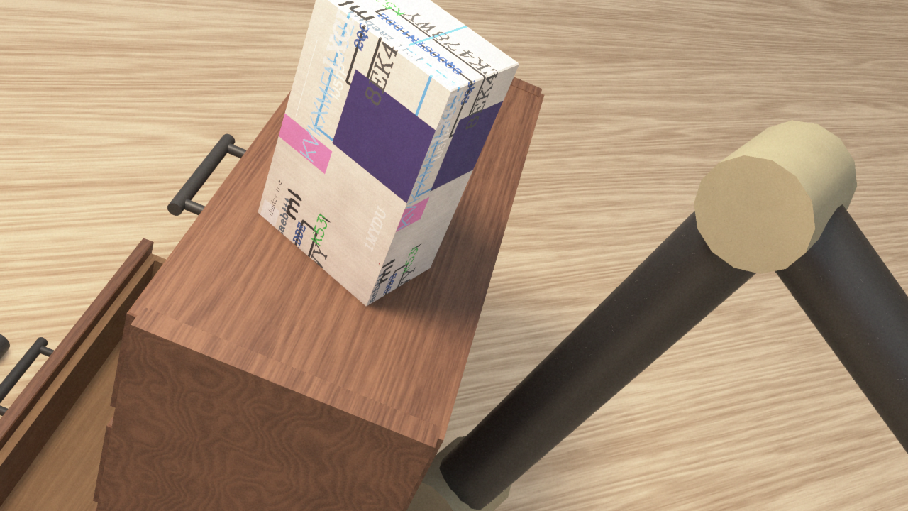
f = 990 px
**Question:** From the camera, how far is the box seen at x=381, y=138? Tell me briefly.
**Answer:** Somewhere near 0.55 metres.

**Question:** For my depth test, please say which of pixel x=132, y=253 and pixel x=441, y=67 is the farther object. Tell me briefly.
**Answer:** I think pixel x=132, y=253.

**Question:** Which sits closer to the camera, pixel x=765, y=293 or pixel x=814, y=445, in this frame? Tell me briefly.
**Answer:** Pixel x=814, y=445, it seems.

